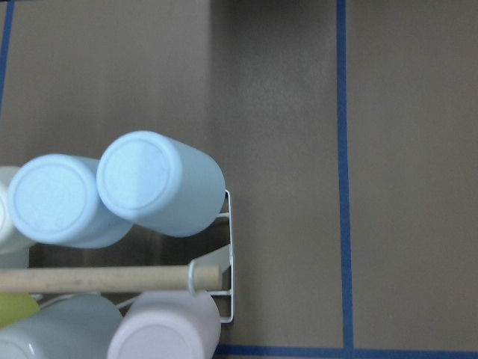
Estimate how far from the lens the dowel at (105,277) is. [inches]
7.6 in
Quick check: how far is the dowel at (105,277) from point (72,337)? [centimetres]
7.2 cm
